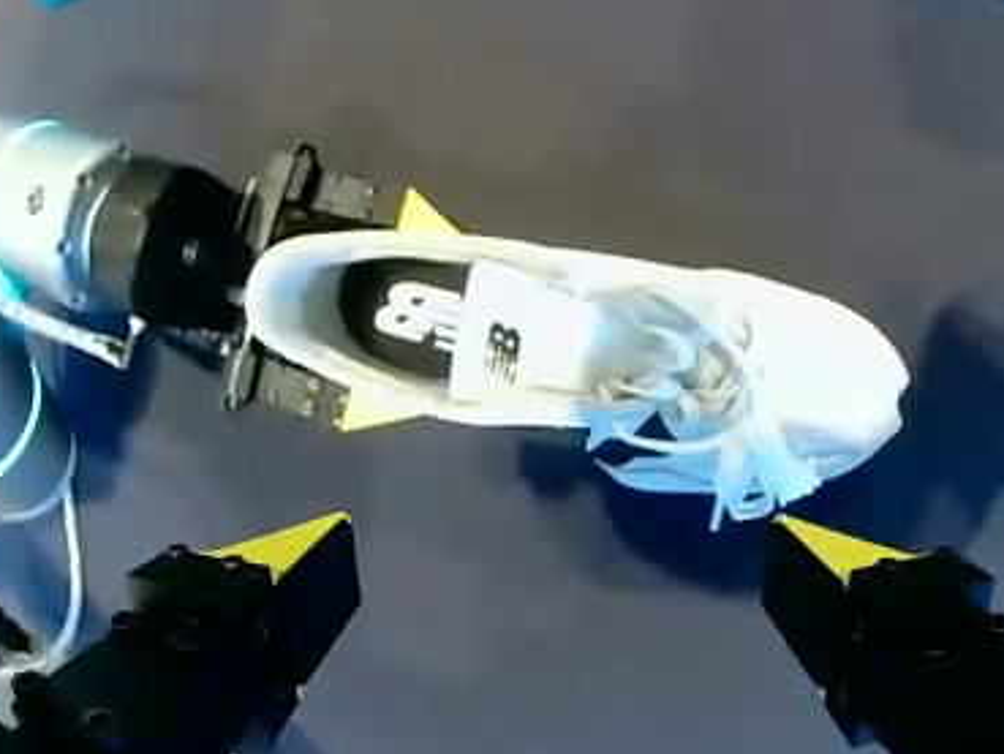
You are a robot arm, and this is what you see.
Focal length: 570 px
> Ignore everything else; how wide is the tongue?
0.052 m
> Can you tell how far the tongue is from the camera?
0.196 m
